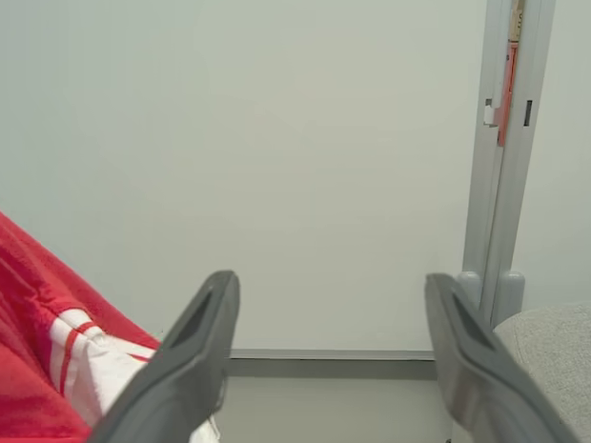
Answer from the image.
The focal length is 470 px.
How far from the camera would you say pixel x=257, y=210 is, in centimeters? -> 72.8cm
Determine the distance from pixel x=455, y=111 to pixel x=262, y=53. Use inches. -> 10.8in
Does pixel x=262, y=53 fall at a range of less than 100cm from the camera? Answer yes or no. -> yes
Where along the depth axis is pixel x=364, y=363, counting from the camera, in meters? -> 0.867m
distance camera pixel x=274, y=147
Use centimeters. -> 69.1cm
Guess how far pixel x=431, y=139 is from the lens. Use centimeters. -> 66.1cm
